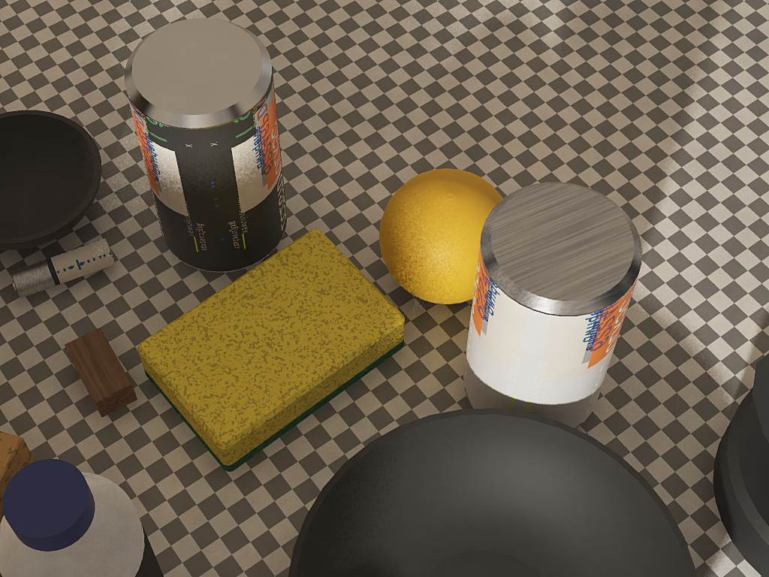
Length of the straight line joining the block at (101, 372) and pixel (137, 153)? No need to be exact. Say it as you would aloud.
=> fifteen centimetres
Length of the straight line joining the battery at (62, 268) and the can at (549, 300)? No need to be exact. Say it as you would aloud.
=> twenty-seven centimetres
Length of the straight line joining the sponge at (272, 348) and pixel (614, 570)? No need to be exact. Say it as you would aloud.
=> nineteen centimetres
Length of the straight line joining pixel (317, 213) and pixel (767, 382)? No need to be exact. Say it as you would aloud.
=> twenty-six centimetres
